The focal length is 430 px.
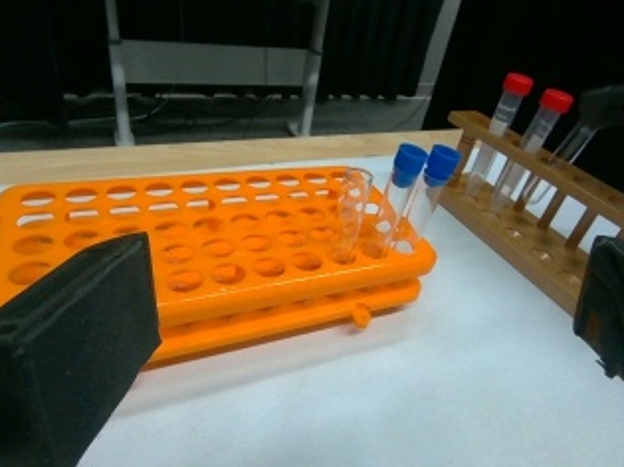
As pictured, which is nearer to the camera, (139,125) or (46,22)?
(46,22)

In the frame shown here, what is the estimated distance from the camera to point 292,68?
1812 millimetres

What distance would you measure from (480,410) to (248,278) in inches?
5.90

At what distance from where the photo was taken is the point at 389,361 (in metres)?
0.258

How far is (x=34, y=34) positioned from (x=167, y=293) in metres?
1.516

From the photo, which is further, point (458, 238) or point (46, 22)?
point (46, 22)

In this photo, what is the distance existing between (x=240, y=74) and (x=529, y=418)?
173.1 cm

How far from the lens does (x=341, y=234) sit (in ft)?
0.820

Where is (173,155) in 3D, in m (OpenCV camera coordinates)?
(-0.146, -0.083, 0.460)

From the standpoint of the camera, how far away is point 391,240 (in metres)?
0.259

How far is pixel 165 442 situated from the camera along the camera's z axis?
201 millimetres

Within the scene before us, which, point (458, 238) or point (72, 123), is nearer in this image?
point (458, 238)

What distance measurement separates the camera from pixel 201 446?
201 millimetres

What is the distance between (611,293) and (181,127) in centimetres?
197.1

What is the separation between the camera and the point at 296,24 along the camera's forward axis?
6.589 feet

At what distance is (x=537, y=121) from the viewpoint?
33.4 cm

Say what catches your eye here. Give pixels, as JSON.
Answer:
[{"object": "clear uncapped tube", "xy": [351, 208]}]

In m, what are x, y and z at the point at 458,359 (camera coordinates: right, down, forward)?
(0.092, 0.079, 0.267)
